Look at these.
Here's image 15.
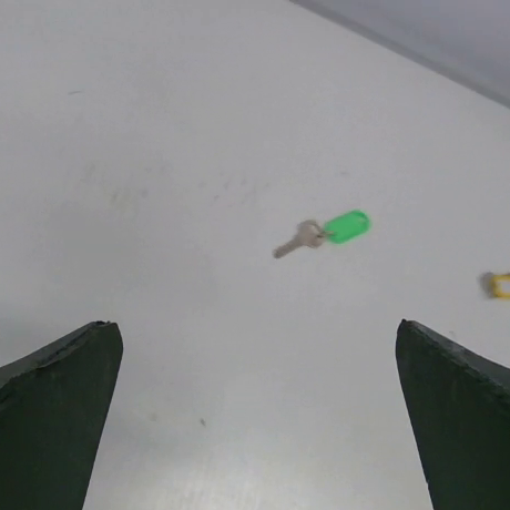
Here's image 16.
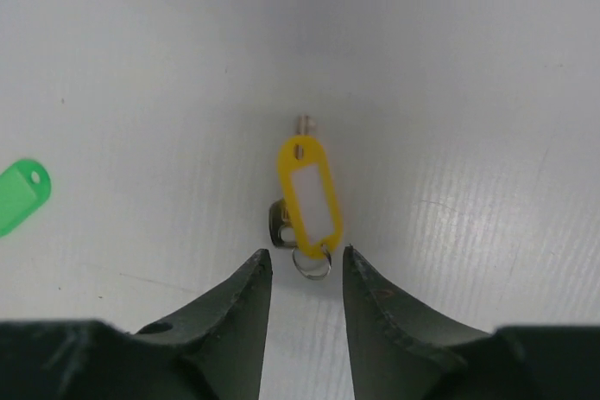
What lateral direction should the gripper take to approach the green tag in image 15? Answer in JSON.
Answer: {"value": "right"}
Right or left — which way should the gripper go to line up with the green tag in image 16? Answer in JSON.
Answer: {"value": "left"}
